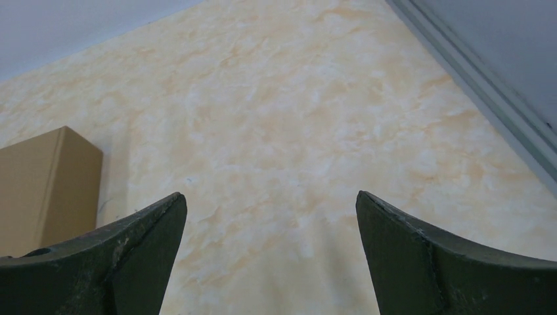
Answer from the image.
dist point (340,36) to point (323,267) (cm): 29.2
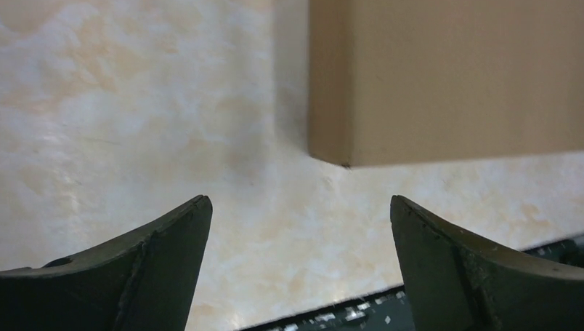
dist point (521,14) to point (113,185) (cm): 28.9
